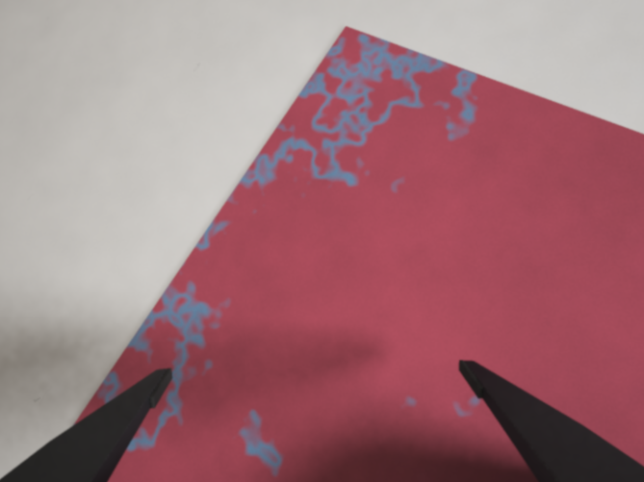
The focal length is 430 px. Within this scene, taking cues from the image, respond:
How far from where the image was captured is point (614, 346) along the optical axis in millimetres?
162

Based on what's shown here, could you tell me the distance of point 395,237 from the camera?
19.5 cm

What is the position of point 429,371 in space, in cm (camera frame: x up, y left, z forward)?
(-5.3, -4.4, 17.5)

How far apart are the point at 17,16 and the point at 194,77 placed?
168 millimetres

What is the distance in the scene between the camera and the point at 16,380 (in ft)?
0.729

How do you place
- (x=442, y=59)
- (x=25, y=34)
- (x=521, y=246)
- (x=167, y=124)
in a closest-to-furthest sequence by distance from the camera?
(x=521, y=246), (x=442, y=59), (x=167, y=124), (x=25, y=34)

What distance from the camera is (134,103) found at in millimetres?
257

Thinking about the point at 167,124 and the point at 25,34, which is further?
the point at 25,34

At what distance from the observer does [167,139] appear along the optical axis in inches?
9.57

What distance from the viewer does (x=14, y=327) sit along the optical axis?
0.232m

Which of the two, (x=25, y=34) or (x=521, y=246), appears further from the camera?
(x=25, y=34)

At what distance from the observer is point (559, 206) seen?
18.1 centimetres

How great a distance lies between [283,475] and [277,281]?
8.3 cm

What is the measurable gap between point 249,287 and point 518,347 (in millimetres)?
119

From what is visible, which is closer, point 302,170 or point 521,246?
point 521,246

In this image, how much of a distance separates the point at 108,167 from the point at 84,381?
4.65 inches

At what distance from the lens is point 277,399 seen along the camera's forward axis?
187 mm

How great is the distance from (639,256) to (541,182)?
0.046m

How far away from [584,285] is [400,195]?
0.083 metres

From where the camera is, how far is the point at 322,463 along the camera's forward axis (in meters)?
0.175

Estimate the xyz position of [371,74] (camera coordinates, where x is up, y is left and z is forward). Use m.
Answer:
(0.085, -0.025, 0.222)

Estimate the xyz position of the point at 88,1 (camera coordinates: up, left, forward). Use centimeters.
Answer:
(16.4, 16.0, 29.3)

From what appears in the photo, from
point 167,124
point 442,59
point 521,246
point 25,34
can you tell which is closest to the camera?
point 521,246
